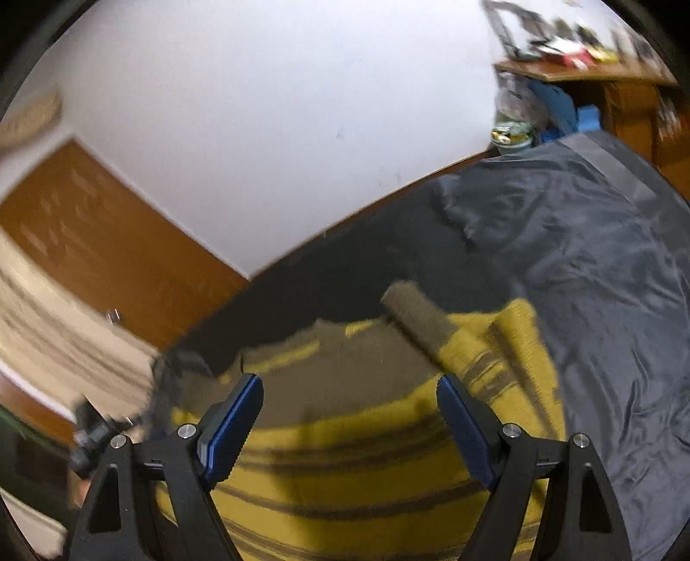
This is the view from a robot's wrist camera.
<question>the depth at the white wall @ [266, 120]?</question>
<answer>1116 millimeters.</answer>
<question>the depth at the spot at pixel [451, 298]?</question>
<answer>240 millimeters.</answer>
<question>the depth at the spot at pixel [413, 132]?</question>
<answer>1212 millimeters.</answer>
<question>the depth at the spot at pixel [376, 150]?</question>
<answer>1284 millimeters.</answer>
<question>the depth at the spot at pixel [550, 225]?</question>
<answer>208 millimeters.</answer>
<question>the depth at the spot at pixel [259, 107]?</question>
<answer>1052 millimeters.</answer>
